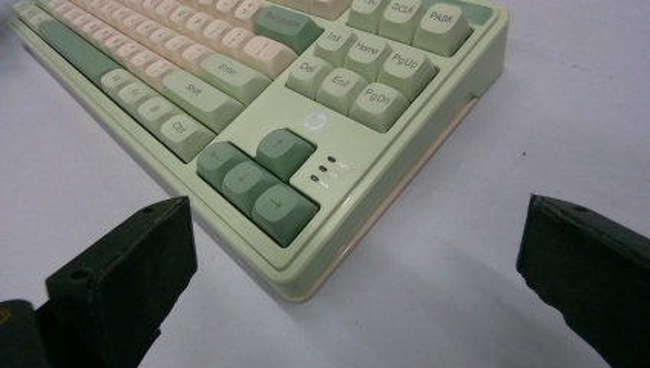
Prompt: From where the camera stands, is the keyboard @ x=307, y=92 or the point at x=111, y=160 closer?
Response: Between the point at x=111, y=160 and the keyboard @ x=307, y=92, the nearer to the camera turns out to be the keyboard @ x=307, y=92.

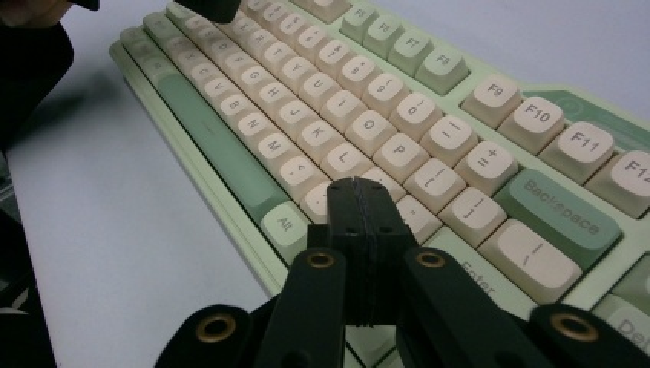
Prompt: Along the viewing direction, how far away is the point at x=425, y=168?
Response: The point at x=425, y=168 is at a depth of 0.133 metres.

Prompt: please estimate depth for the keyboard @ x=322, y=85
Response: In this image, the depth of the keyboard @ x=322, y=85 is roughly 0.167 metres.

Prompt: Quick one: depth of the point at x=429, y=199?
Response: The point at x=429, y=199 lies at roughly 0.129 metres from the camera.

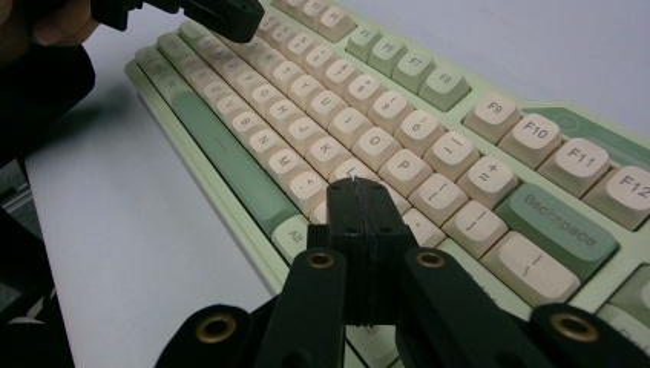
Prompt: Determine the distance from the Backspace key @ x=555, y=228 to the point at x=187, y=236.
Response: The distance from the Backspace key @ x=555, y=228 to the point at x=187, y=236 is 0.172 metres.

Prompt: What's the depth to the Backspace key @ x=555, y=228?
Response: Measured from the camera, the Backspace key @ x=555, y=228 is 0.118 metres away.

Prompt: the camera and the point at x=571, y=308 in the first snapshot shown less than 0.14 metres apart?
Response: yes

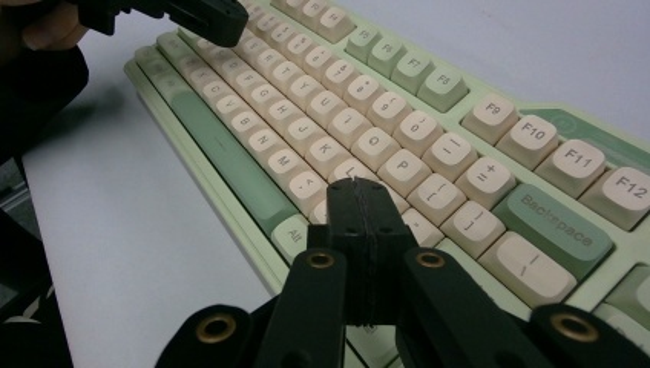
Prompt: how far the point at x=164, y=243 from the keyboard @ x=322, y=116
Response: The distance of the point at x=164, y=243 from the keyboard @ x=322, y=116 is about 0.112 metres.

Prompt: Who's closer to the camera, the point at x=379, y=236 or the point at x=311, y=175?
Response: Comparing the point at x=379, y=236 with the point at x=311, y=175, the nearer to the camera is the point at x=379, y=236.

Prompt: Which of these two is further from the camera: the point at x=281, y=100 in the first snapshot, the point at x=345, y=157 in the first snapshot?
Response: Comparing the point at x=281, y=100 in the first snapshot with the point at x=345, y=157 in the first snapshot, the object at greater depth is the point at x=281, y=100 in the first snapshot.

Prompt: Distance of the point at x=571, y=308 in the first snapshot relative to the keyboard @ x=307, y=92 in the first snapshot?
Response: The 3D distance between the keyboard @ x=307, y=92 in the first snapshot and the point at x=571, y=308 in the first snapshot comes to 0.118 metres.

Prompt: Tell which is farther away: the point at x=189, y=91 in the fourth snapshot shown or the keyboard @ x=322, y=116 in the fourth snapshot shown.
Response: When the point at x=189, y=91 in the fourth snapshot shown and the keyboard @ x=322, y=116 in the fourth snapshot shown are compared by camera distance, the farther is the point at x=189, y=91 in the fourth snapshot shown.

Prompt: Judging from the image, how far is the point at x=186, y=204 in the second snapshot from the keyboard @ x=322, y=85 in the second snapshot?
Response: As the crow flies, the point at x=186, y=204 in the second snapshot to the keyboard @ x=322, y=85 in the second snapshot is 0.097 metres.

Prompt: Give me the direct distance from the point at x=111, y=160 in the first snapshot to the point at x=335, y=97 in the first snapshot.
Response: A string stretched from the point at x=111, y=160 in the first snapshot to the point at x=335, y=97 in the first snapshot would measure 0.140 metres.

